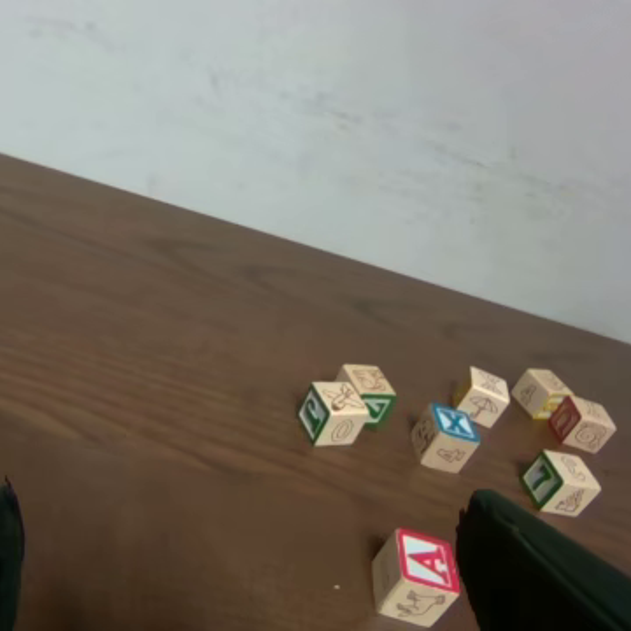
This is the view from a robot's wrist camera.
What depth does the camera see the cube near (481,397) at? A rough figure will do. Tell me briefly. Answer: Roughly 0.42 meters from the viewpoint.
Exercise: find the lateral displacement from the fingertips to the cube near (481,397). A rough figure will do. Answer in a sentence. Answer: It's 0.18 meters right.
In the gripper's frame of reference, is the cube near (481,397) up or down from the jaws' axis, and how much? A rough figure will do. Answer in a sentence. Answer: It's 0.17 meters down.
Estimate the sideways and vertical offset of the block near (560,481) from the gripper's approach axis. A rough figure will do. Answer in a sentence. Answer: Go 0.20 meters right and 0.18 meters down.
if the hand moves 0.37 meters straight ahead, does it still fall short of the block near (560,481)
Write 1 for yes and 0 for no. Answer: 0
